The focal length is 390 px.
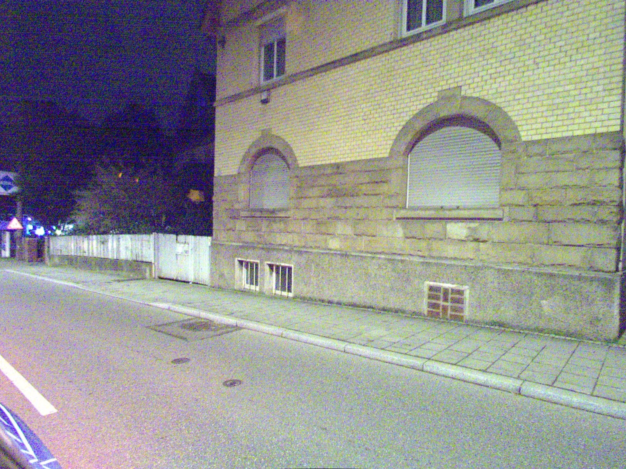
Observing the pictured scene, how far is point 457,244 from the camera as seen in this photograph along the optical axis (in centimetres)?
620

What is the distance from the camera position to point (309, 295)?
838 centimetres

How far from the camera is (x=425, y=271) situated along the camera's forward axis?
6537 millimetres

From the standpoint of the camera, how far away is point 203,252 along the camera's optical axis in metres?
11.5

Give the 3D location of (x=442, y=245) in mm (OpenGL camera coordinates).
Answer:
(2149, -171, -6405)

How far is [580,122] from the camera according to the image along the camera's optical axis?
5.08 m

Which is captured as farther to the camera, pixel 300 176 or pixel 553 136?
pixel 300 176

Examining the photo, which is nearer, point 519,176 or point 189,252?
point 519,176

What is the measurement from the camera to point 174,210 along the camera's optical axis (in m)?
18.0

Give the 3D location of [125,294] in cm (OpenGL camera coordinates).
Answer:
(-495, -153, -1049)

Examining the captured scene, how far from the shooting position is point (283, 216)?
9056 millimetres

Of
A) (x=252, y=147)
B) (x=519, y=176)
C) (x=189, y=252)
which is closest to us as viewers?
(x=519, y=176)

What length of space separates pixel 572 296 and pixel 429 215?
236 centimetres

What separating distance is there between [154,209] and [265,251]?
8.64 meters

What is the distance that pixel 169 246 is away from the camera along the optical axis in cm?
1285

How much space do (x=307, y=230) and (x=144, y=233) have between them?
30.1ft

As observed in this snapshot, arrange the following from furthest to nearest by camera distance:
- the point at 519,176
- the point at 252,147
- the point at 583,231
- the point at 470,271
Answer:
the point at 252,147 → the point at 470,271 → the point at 519,176 → the point at 583,231

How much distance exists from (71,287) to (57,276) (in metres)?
4.17

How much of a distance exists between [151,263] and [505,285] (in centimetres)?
1139

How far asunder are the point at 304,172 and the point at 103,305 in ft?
17.6

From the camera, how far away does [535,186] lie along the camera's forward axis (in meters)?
5.50

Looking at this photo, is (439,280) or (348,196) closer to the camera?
(439,280)

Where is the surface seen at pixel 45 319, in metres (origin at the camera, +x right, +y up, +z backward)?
(-4.99, -1.54, -7.48)
